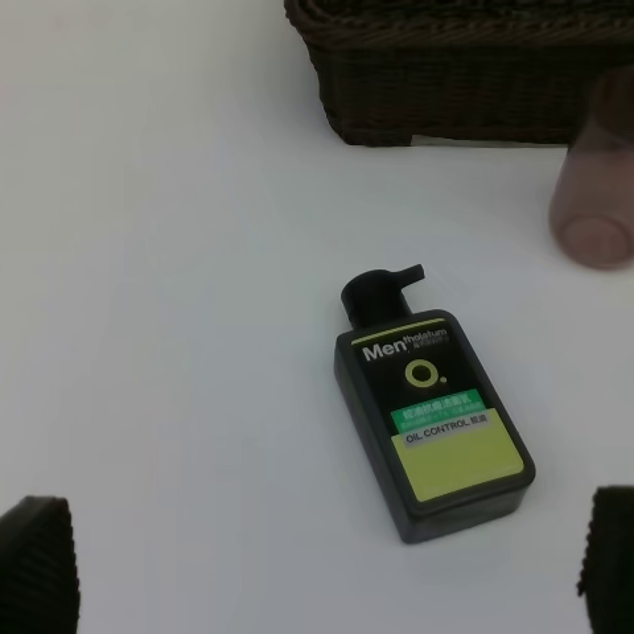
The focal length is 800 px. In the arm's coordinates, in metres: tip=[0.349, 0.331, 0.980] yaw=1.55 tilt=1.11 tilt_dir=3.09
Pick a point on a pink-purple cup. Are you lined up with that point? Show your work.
Pink-purple cup: at (630, 164)
Spot straight below the gripper: below the picture
Offset right in the picture ≈ 0.168 m
Offset up in the picture ≈ 0.263 m
Picture right, in the arm's axes = (cos(yaw), sin(yaw)) = (cos(1.55), sin(1.55)) = (0.021, 1.000)
Picture up, in the arm's axes = (-sin(yaw), cos(yaw)) = (-1.000, 0.021)
Move = offset right × picture right + offset up × picture up = 0.168 × (0.021, 1.000) + 0.263 × (-1.000, 0.021) = (-0.259, 0.174) m
Target = tip + move = (0.349, 0.331) + (-0.259, 0.174) = (0.090, 0.505) m
Distance to move = √((-0.259)² + 0.174²) = 0.312 m
Lined up (within 0.02 m)? 0.312 ≥ 0.02, so no
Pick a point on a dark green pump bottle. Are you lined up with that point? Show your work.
Dark green pump bottle: at (433, 416)
Spot straight below the gripper: below the picture
Offset right in the picture ≈ 0.068 m
Offset up in the picture ≈ 0.152 m
Picture right, in the arm's axes = (cos(yaw), sin(yaw)) = (cos(1.55), sin(1.55)) = (0.021, 1.000)
Picture up, in the arm's axes = (-sin(yaw), cos(yaw)) = (-1.000, 0.021)
Move = offset right × picture right + offset up × picture up = 0.068 × (0.021, 1.000) + 0.152 × (-1.000, 0.021) = (-0.151, 0.071) m
Target = tip + move = (0.349, 0.331) + (-0.151, 0.071) = (0.198, 0.402) m
Distance to move = √((-0.151)² + 0.071²) = 0.167 m
Lined up (within 0.02 m)? 0.167 ≥ 0.02, so no
